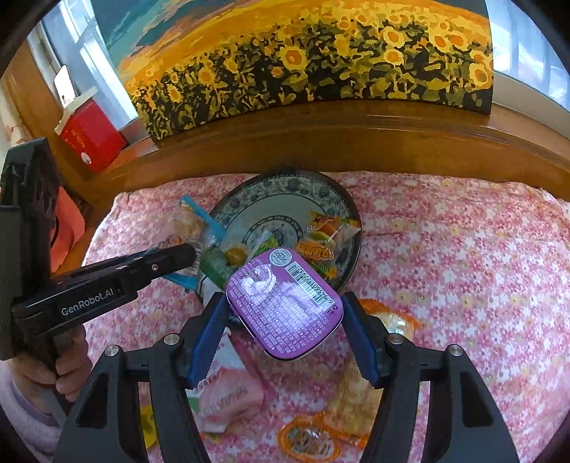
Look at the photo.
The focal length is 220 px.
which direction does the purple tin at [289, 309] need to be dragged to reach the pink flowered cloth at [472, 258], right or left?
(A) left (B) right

(B) right

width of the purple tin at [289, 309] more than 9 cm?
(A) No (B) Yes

(A) No

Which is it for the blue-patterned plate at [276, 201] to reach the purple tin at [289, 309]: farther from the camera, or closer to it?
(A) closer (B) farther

(A) closer

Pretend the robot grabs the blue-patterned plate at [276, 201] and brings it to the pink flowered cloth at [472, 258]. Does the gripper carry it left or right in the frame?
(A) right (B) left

(A) right

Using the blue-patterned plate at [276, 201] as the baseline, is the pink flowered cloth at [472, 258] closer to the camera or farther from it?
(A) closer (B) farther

(A) closer

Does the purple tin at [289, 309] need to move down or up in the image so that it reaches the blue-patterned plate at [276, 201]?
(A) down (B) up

(B) up

